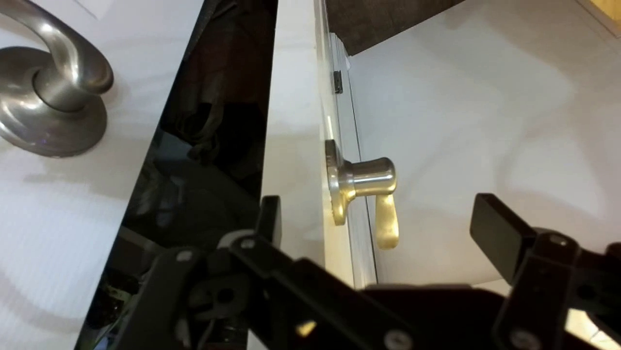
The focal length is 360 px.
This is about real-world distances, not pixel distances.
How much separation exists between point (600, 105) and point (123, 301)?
0.967 meters

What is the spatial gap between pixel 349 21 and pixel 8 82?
1078mm

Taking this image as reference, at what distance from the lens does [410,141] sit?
891 mm

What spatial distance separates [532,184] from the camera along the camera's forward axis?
26.90 inches

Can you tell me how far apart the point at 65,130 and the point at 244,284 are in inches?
6.20

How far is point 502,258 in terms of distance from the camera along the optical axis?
0.447 ft

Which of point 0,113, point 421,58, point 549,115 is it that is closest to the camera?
point 0,113

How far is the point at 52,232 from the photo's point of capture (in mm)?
186

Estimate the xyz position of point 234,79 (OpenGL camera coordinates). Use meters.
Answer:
(-0.174, 0.212, -0.785)

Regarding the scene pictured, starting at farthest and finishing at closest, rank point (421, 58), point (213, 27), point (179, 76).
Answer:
point (421, 58)
point (213, 27)
point (179, 76)

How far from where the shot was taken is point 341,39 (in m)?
1.175

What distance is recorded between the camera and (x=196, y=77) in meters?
0.801

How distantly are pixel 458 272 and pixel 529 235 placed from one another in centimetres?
58.9

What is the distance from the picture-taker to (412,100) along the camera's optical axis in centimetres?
96.6

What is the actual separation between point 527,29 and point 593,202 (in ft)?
1.680

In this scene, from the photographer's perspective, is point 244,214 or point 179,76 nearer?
point 179,76

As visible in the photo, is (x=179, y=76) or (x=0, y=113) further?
(x=179, y=76)

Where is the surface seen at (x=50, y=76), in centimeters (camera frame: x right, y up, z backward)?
(-13.7, 5.2, -18.5)

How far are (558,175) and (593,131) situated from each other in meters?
0.113

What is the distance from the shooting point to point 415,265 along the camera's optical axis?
709mm

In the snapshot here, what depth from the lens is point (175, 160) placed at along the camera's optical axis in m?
0.862

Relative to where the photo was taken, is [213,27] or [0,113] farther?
[213,27]

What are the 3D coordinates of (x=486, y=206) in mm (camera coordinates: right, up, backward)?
(72, -13, -149)
